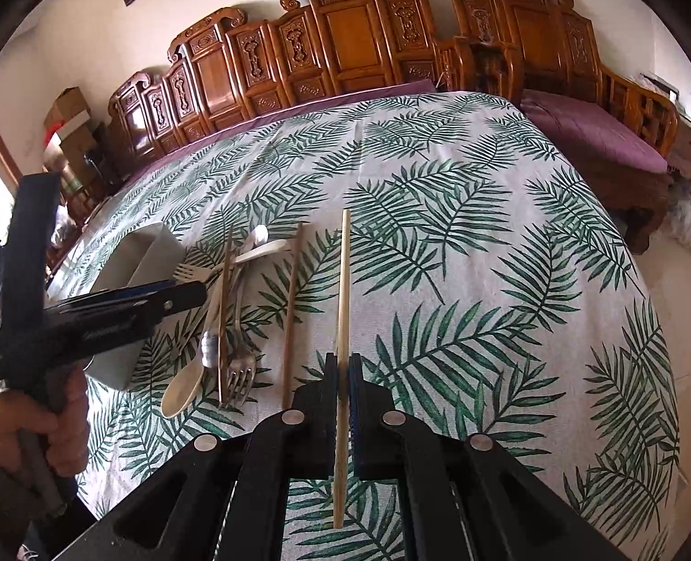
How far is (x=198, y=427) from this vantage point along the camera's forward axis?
0.18 m

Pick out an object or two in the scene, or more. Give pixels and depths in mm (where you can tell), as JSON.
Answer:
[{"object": "pale chopstick", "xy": [343, 305]}, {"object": "tablecloth", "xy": [481, 260], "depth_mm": 211}]

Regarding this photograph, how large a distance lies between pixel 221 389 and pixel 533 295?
25.0 centimetres

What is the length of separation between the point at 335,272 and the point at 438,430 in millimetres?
150

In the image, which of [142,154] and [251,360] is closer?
[251,360]

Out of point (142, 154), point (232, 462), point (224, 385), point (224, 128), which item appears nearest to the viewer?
point (232, 462)

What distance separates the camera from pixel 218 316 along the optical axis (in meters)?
0.24

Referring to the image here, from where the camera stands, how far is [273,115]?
1.05 m

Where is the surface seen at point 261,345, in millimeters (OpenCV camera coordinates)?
(-67, 51, 212)

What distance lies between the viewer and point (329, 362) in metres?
0.11

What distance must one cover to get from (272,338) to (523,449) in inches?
7.77

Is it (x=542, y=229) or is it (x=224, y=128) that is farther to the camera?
(x=224, y=128)

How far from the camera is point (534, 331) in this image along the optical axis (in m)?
0.16

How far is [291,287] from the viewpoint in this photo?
0.24 m

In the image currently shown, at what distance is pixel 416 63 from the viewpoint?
34.31 inches

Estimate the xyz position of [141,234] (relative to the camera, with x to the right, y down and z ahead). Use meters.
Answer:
(-0.289, -0.070, 0.318)

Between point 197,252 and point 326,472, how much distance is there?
32.6 cm

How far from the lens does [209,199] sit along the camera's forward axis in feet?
1.33
